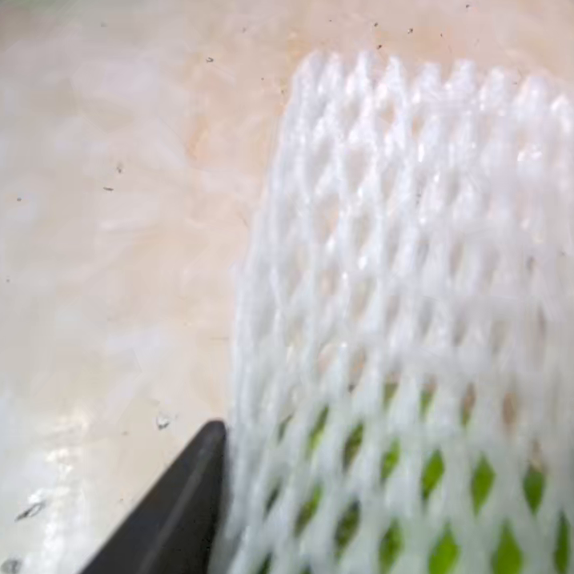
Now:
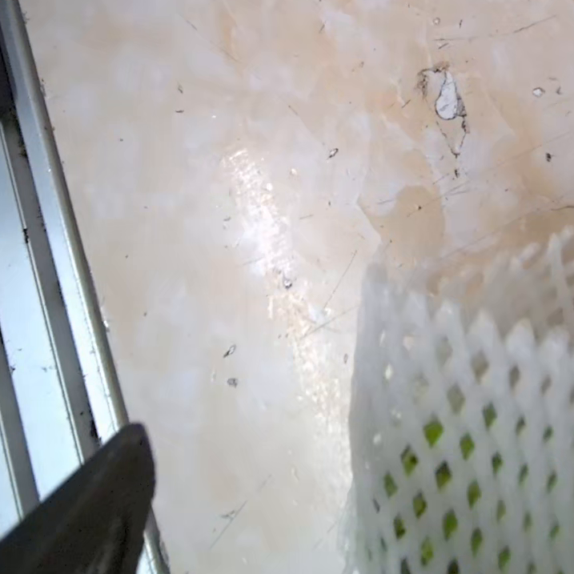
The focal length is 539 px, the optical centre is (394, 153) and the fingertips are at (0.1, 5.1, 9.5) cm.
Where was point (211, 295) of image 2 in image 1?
[44, 414]
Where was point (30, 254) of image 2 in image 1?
out of view
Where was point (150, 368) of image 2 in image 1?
out of view
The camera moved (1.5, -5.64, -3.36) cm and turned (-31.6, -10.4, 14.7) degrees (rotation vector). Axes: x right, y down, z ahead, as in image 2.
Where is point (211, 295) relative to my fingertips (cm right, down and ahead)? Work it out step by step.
In image 1: (44, 414)
Lens distortion: small
With the camera's turn undone = (44, 414) rotated by (31.6, 10.4, -14.7) degrees = (229, 146)
Disparity in y = 146 - 295 = -149 px
Pixels from centre = 146 - 153 = -7 px
Depth = (focal length * move down - pixels from centre * move ahead) / disparity = (539 * (-5.64) - (-7) * (-3.36)) / (-149) = (-3039.96 - 23.52) / (-149) = -3063.48 / (-149) = 20.6 cm
Right of the camera ~ -7.0 cm
Down from the camera ~ 5.0 cm
From the fingertips = (right, down, depth) - fingertips = (-7.0, 5.0, 20.6) - (0.1, 5.1, 9.5) = (-7.1, -0.1, 11.1) cm
If I closed now, would that point be between the fingertips? no
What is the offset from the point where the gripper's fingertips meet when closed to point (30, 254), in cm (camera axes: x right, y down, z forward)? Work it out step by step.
In image 1: out of view, so can't triangulate
Depth by eye ~ 22.2 cm
Right of the camera ~ -15.0 cm
Down from the camera ~ 3.9 cm
From the fingertips = (right, down, depth) - fingertips = (-15.0, 3.9, 22.2) - (0.1, 5.1, 9.5) = (-15.1, -1.2, 12.7) cm
If I closed now, would that point be between the fingertips? no
